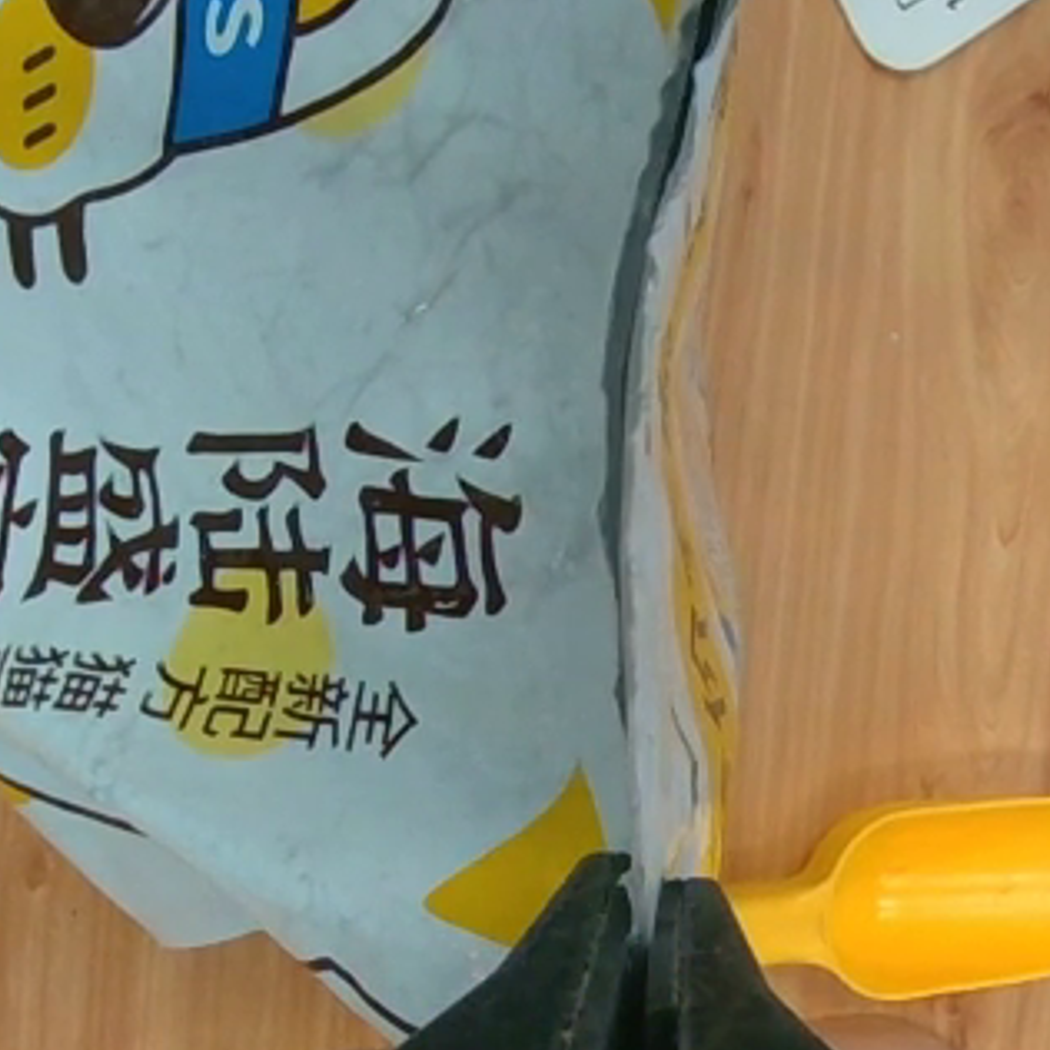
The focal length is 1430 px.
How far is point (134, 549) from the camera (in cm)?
18.3
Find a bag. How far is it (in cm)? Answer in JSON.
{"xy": [267, 277], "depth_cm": 16.9}
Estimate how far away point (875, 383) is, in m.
0.46
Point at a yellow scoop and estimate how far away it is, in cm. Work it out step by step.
Position in the image: (981, 892)
Edge pixels: (936, 806), (947, 992)
Size in the image = √((947 − 936)² + (992 − 806)²) = 186 px
Physical size ≈ 5.8 cm
Distance = focal length × physical size / size in the image = 1430 × 5.8 / 186 = 44.6 cm
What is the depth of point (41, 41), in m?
0.18
